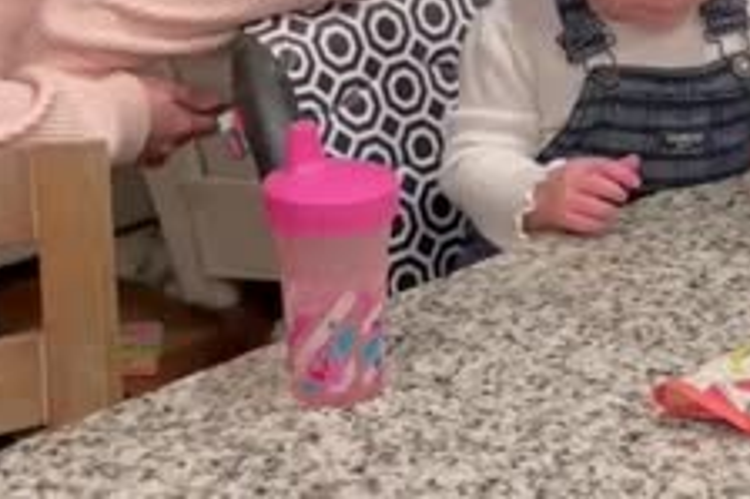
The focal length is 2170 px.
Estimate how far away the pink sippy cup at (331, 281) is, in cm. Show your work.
Opposite edges: (316, 125), (295, 395)
Real span ≈ 13.9 cm
Span in the image = √((316 - 295)² + (395 - 125)²) = 271 px
Depth = focal length · real span / span in the image = 2170 · 13.9 / 271 = 111.3 cm
